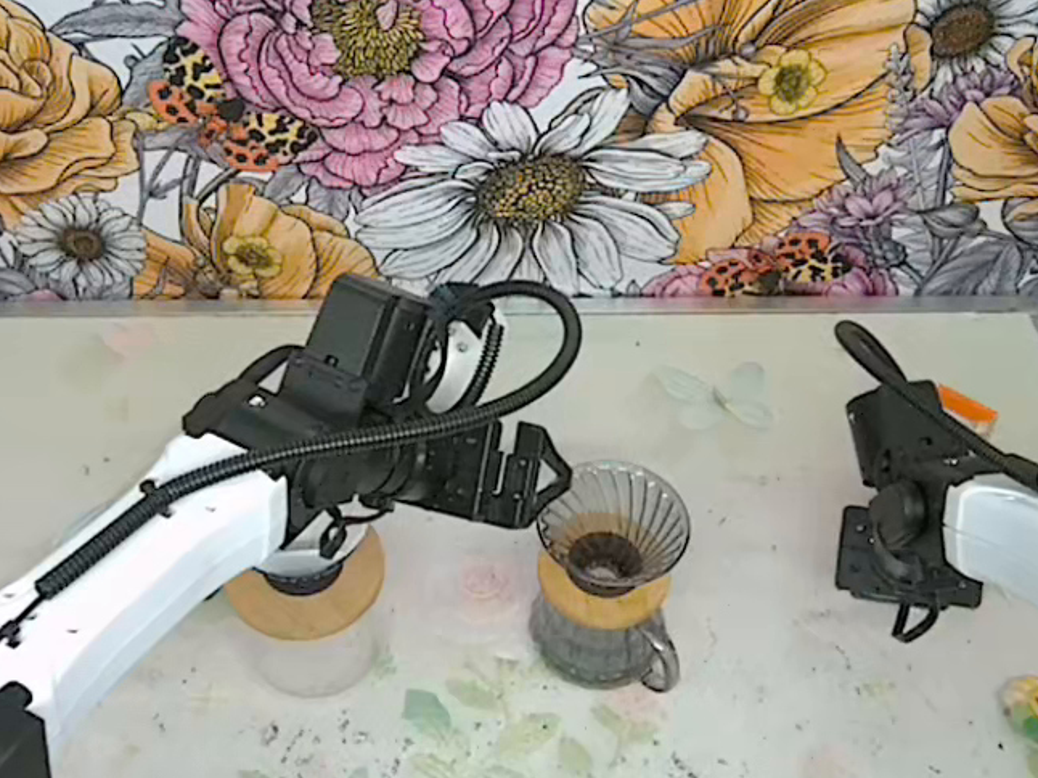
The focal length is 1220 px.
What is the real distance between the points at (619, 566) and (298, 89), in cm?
50.9
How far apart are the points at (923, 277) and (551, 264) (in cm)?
38.7
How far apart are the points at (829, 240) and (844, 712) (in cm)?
49.8
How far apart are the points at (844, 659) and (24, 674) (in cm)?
70.9
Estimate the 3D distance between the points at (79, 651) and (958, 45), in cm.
91.4
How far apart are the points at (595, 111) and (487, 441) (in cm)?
47.3
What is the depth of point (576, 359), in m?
0.667
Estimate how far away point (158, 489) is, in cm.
56.2
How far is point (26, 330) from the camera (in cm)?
124.0
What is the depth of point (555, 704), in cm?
96.2
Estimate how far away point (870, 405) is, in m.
0.845
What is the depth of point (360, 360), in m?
0.668
